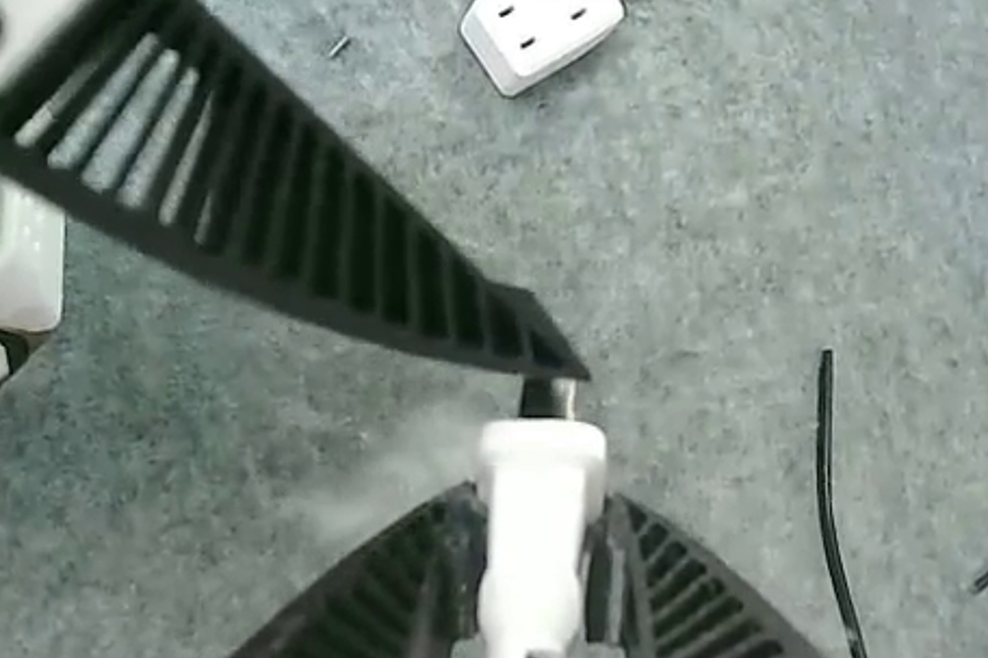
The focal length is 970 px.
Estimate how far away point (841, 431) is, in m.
0.360
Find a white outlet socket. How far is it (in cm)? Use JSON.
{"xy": [538, 18], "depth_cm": 32.3}
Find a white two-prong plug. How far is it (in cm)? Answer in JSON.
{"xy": [538, 576], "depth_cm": 11.8}
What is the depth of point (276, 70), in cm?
30.9
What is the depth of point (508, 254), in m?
0.325
